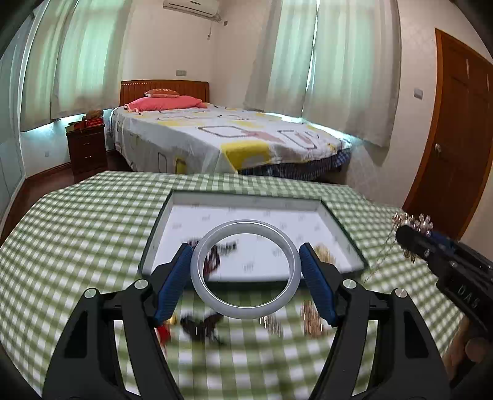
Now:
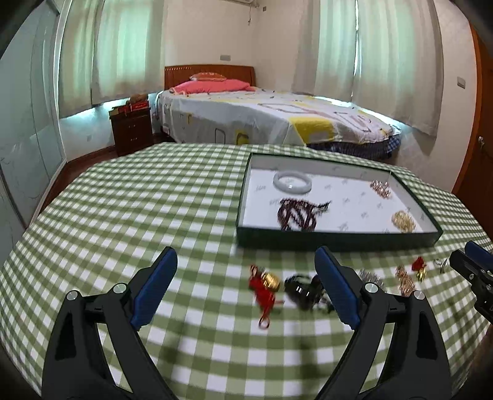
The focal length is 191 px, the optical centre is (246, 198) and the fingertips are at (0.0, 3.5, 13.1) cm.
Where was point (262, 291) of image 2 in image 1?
[159, 326]
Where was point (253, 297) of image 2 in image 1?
[155, 331]
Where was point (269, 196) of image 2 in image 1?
[183, 235]
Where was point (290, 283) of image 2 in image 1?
[185, 321]
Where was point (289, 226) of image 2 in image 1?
[190, 269]
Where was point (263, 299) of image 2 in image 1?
[161, 333]
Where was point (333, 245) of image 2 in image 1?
[232, 285]
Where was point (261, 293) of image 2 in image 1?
[160, 329]
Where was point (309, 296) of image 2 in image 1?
[198, 332]
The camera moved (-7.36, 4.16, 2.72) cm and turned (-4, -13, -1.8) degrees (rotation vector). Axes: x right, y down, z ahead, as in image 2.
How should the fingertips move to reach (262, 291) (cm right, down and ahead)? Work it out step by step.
Match in image 1: (159, 326)
Lens distortion: too large to triangulate
Depth by eye ≈ 15.5 cm
Right of the camera ≈ 1.4 cm
Down from the camera ≈ 8.3 cm
Offset = (right, down, depth) − fingertips = (1.4, 8.3, 15.5) − (0.0, 3.5, 13.1) = (1.4, 4.8, 2.4) cm
Between the fingers? no
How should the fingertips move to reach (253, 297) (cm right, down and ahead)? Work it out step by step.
Match in image 1: (155, 331)
Lens distortion: too large to triangulate
Depth by eye ≈ 16.0 cm
Right of the camera ≈ 0.6 cm
Down from the camera ≈ 9.2 cm
Offset = (right, down, depth) − fingertips = (0.6, 9.2, 16.0) − (0.0, 3.5, 13.1) = (0.6, 5.7, 2.9) cm
Between the fingers? no
